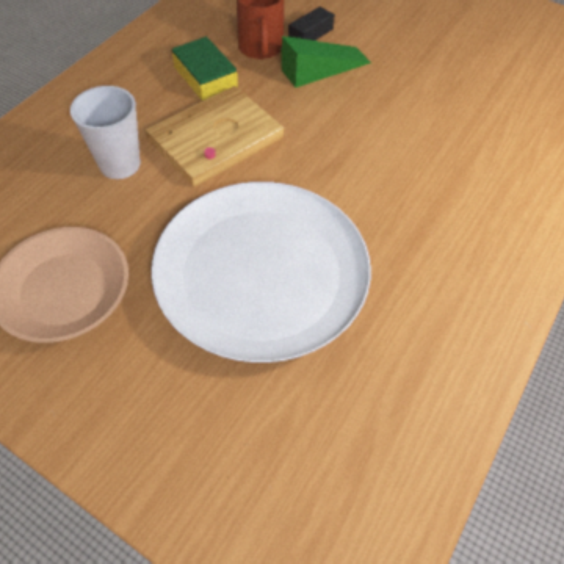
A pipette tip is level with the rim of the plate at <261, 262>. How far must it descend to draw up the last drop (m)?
0.017

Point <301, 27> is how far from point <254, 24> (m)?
0.082

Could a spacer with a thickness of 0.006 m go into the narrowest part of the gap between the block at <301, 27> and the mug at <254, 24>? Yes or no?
yes

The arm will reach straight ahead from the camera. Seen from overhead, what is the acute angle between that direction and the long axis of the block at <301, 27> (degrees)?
42

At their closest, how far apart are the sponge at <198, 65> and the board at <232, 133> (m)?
0.012

